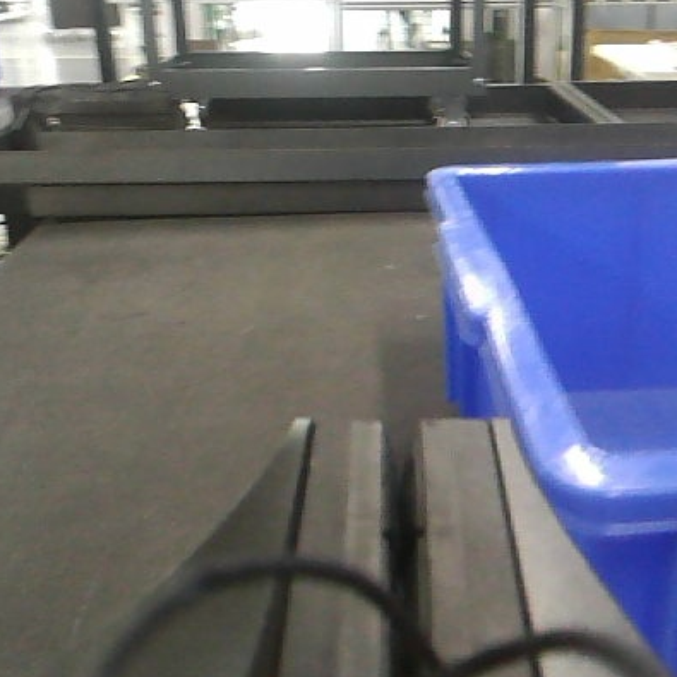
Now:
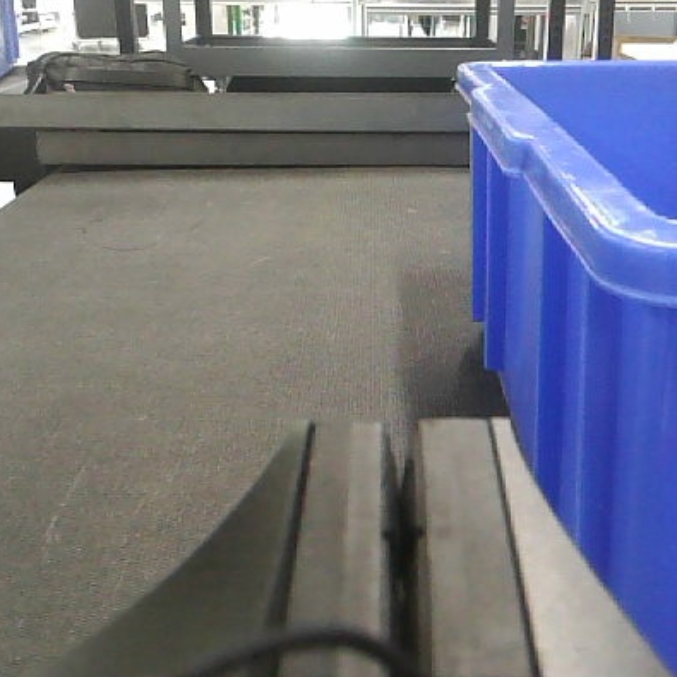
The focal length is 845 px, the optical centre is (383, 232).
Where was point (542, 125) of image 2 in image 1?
[498, 290]
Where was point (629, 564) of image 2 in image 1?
out of view
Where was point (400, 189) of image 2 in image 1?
[378, 240]
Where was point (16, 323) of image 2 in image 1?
[23, 405]
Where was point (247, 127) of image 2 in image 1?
[231, 178]
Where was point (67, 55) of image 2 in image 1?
[50, 87]
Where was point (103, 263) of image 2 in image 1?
[100, 332]
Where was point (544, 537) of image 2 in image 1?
on the gripper
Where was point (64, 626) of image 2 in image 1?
out of view
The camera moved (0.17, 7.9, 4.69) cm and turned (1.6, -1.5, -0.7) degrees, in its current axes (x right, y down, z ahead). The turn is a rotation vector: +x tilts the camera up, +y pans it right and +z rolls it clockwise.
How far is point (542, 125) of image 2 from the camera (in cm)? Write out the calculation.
In image 1: (498, 290)
Lens distortion: small
Corrected for the turn = (498, 290) rotated by (-1.6, 1.5, 0.7) degrees = (520, 316)
Shift in y = 316 − 125 = 191 px
Pixels from centre = 316 − 232 = 84 px
Depth = (focal length × move down − pixels from centre × move ahead) / shift = (845 × 7.9 − 84 × 4.69) / 191 = (6675.5 − 393.96) / 191 = 6281.54 / 191 = 32.9 cm
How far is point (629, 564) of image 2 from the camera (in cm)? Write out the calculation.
In image 1: out of view, so can't triangulate
Depth by eye ≈ 24.7 cm
